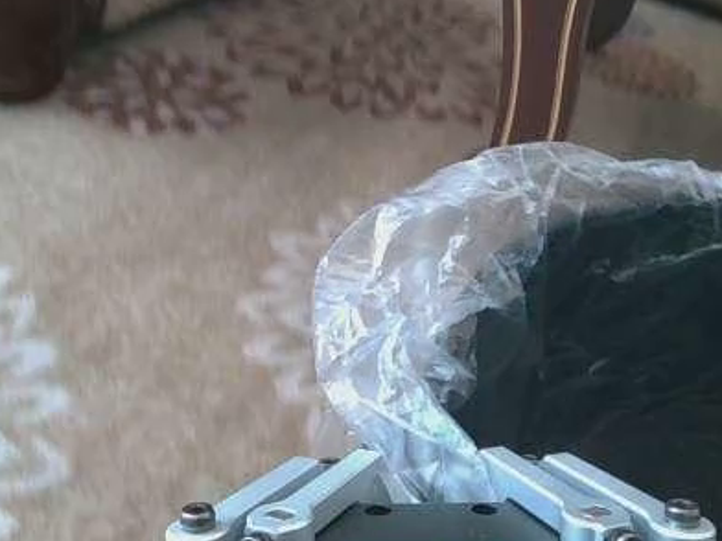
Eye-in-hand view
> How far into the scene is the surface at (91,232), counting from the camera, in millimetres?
627
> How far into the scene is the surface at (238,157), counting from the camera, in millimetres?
771
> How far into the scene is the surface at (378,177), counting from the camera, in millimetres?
795
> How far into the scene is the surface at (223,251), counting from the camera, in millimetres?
643
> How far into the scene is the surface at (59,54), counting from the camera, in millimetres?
779
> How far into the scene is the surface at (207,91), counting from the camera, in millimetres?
874
